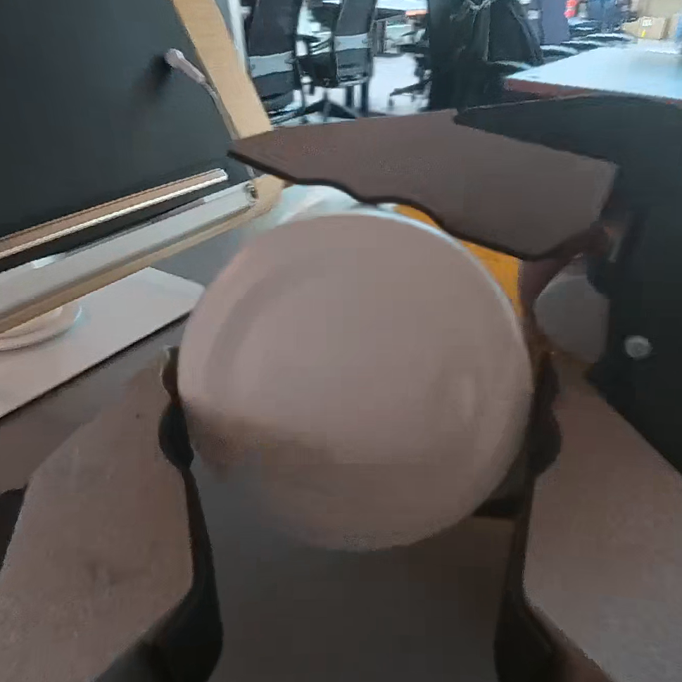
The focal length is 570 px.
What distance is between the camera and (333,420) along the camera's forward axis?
4.30 inches

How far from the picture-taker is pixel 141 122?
341 mm

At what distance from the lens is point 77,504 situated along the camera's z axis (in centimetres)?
8.5

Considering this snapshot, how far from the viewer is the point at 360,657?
0.20m

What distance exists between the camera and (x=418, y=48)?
4.61 m

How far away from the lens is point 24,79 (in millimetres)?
294

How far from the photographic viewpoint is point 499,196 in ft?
0.47
